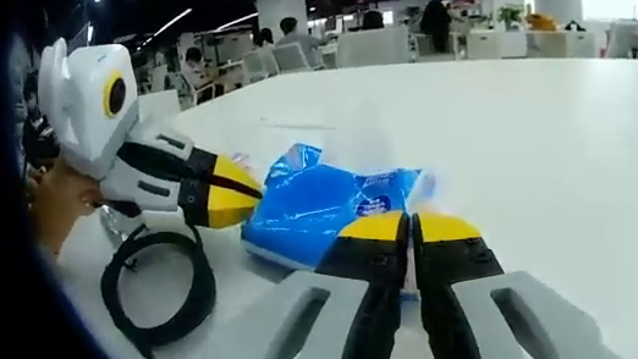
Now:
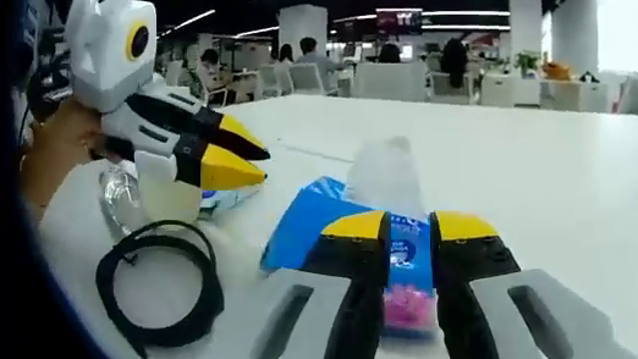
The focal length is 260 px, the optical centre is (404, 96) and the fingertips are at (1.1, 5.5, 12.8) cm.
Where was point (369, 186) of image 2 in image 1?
[346, 148]
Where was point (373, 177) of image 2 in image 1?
[351, 141]
